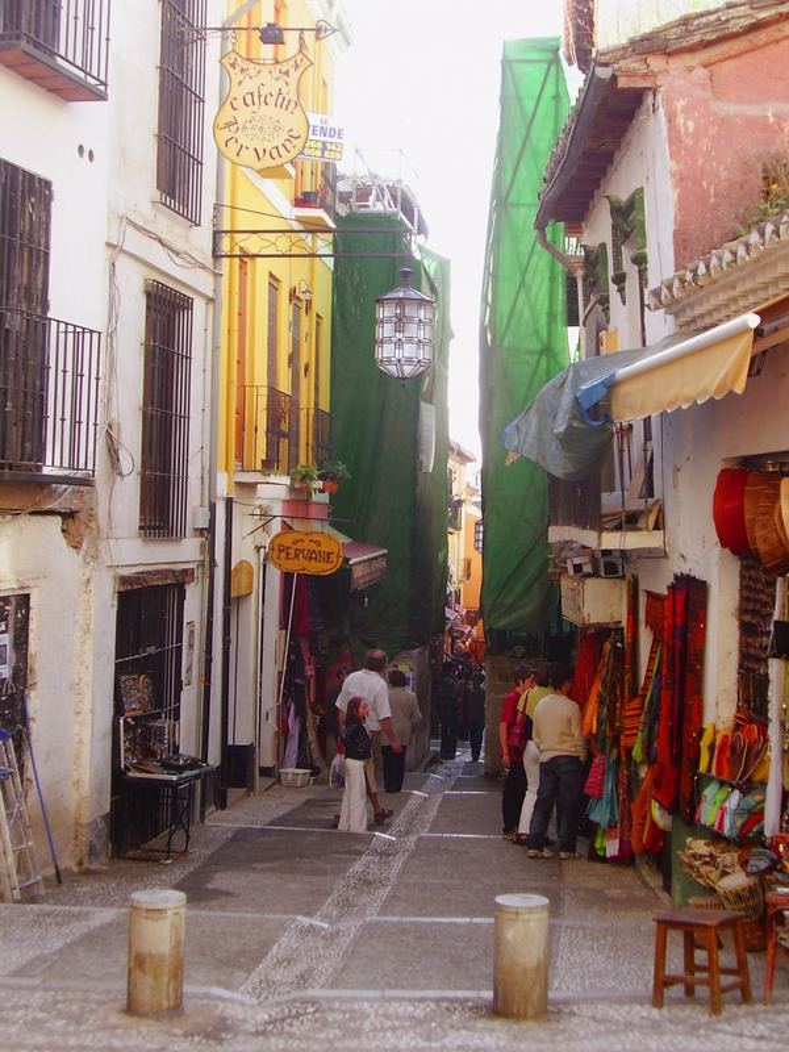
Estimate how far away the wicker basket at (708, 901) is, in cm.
835.9
